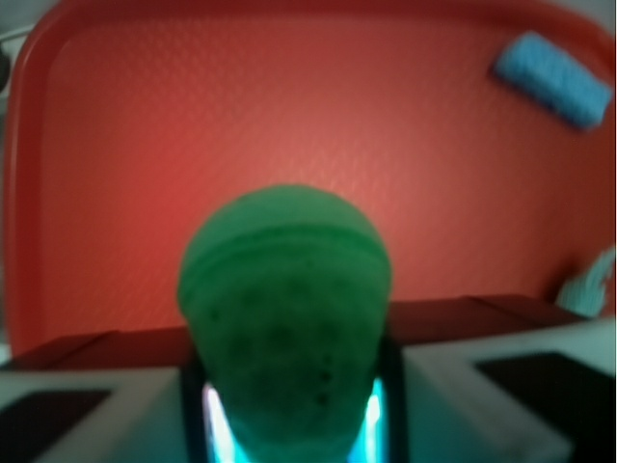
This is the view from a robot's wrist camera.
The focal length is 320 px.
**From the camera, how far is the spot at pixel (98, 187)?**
189 mm

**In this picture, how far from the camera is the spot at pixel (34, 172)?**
191 mm

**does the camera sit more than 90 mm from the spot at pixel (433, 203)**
yes

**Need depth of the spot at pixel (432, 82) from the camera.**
178 mm

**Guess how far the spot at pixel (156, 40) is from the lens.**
186 mm

